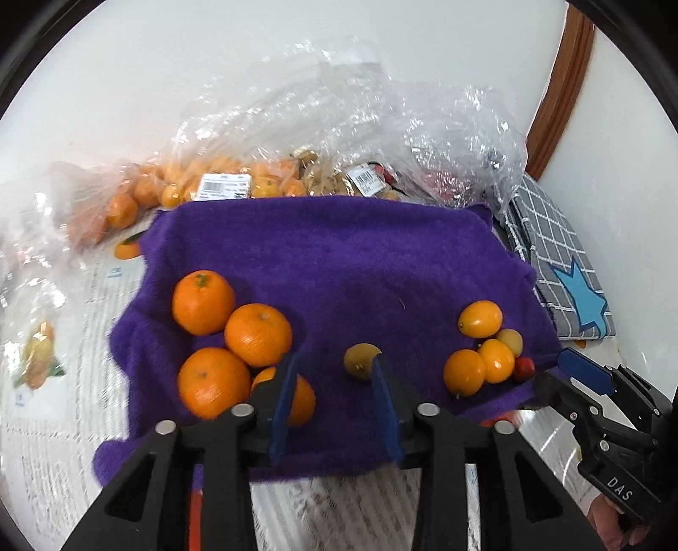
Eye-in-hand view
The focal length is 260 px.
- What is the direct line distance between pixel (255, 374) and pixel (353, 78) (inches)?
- Straight-line distance, pixel (255, 374) to pixel (353, 78): 13.8 inches.
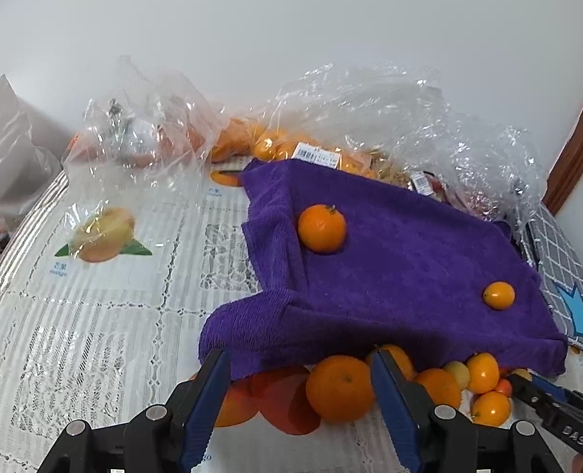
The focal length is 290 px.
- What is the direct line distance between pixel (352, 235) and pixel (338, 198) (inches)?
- Straight-line distance, pixel (352, 235) to pixel (338, 198): 2.1 inches.
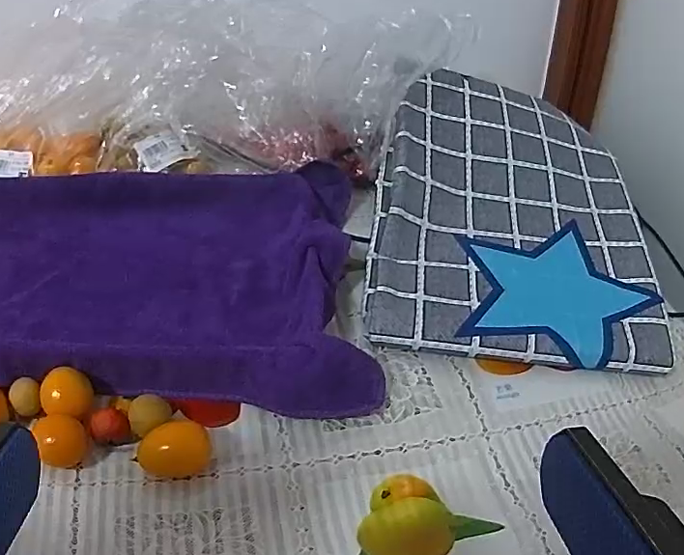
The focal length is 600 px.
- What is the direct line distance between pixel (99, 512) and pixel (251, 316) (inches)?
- Straight-line distance, pixel (99, 512) to pixel (251, 316): 6.9 inches.
